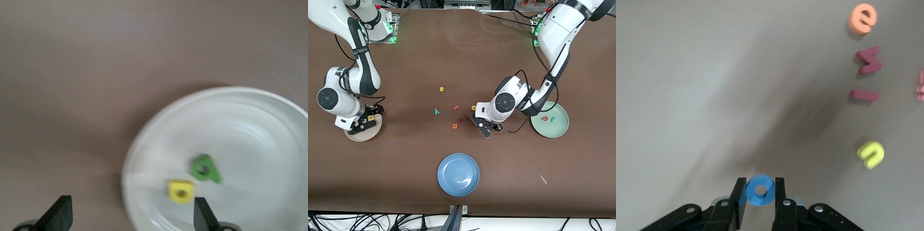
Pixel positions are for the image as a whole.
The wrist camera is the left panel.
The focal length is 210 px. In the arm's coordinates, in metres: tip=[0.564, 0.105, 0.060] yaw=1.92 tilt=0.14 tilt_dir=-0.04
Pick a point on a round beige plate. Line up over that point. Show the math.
Round beige plate: at (265, 130)
Going straight down, the gripper lands at: (139, 173)
Error right in the image ≈ 0.124 m
Error up in the image ≈ 0.042 m
Image right, in the arm's axes = (cos(yaw), sin(yaw)) = (cos(1.92), sin(1.92)) = (-0.342, 0.940)
Image up, in the arm's axes = (-sin(yaw), cos(yaw)) = (-0.940, -0.342)
Move = error right · image right + error up · image up = 0.124 · (-0.342, 0.940) + 0.042 · (-0.940, -0.342) = (-0.082, 0.102) m
New position = tip + move = (0.564, 0.105) + (-0.082, 0.102) = (0.482, 0.207) m
Length of the move = √((-0.082)² + 0.102²) = 0.131 m
Lined up before the move (within 0.02 m)? 0.131 ≥ 0.02, so no
